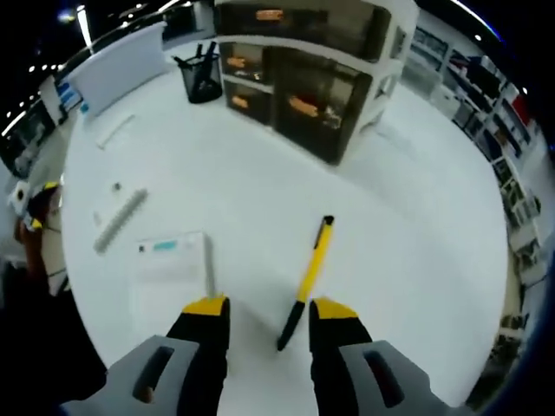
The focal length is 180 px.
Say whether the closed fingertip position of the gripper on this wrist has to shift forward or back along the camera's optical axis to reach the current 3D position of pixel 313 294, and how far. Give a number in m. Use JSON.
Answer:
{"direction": "forward", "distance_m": 0.027}

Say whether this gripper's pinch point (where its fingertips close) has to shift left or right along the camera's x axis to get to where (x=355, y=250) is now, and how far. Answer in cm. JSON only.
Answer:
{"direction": "right", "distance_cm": 7.5}

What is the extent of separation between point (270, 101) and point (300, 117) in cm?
4.9

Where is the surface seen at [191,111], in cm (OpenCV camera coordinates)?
(-15.7, -20.1, 29.3)

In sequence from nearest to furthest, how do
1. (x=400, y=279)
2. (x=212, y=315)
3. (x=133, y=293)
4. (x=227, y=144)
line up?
(x=212, y=315)
(x=133, y=293)
(x=400, y=279)
(x=227, y=144)

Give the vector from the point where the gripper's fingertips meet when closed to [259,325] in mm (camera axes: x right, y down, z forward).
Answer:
(-22, 43, 14)

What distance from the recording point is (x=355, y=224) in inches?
7.38

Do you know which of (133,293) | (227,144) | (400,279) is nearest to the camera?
(133,293)

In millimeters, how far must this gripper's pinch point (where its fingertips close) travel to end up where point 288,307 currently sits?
35

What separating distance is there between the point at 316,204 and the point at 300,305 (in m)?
0.107

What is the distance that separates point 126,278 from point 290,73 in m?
0.292

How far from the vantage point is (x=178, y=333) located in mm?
64

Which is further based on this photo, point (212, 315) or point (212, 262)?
point (212, 262)

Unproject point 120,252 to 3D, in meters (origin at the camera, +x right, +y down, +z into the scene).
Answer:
(-0.184, 0.047, 0.165)

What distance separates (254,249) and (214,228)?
0.155 ft

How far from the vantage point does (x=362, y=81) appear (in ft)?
0.365

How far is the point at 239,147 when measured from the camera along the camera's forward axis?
0.781 ft

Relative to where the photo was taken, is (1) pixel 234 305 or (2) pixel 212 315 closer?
(2) pixel 212 315

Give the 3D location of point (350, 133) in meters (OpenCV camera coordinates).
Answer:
(0.080, -0.082, 0.163)

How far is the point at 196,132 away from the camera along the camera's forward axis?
258mm

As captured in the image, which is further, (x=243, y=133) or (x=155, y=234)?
(x=243, y=133)

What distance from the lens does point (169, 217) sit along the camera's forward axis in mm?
187

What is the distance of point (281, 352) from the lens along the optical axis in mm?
129

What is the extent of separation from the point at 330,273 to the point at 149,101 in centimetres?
55.3

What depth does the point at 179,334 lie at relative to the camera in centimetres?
6.3

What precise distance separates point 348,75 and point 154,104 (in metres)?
0.442

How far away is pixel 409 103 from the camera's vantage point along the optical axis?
14.99 inches
